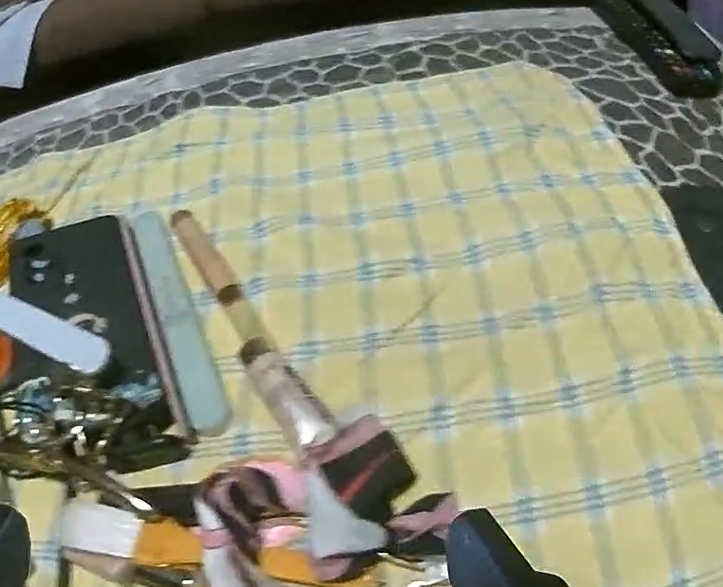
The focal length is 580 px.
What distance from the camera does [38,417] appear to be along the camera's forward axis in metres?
0.243

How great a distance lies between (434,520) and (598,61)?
1.305 ft

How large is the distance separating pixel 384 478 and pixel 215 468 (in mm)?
75

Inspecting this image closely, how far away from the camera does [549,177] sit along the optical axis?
334 millimetres

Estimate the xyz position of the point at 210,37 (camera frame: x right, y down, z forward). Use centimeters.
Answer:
(-24.2, -45.4, 92.7)

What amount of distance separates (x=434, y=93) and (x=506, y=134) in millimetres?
74

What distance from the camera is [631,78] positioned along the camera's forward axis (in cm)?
41.2

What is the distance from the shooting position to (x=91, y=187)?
398 millimetres

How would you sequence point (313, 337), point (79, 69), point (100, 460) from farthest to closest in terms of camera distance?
1. point (79, 69)
2. point (313, 337)
3. point (100, 460)

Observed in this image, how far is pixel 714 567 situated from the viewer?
0.181 meters

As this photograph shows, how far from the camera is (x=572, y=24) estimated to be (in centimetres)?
48.4

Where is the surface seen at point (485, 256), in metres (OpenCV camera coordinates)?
(0.065, -0.020, 0.299)

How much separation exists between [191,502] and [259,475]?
30mm

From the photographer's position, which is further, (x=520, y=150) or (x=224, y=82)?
(x=224, y=82)

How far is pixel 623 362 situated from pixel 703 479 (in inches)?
2.58

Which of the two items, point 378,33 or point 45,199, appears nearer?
point 45,199

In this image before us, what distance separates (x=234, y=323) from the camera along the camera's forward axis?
0.290 m

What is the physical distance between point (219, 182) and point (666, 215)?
0.917 ft

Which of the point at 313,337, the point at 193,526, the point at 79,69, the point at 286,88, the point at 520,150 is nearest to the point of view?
the point at 193,526

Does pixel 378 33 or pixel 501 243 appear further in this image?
pixel 378 33

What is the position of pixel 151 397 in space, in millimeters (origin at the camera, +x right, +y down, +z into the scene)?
(-97, 48, 254)

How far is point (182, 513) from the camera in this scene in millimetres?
208

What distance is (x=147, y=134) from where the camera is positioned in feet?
1.408
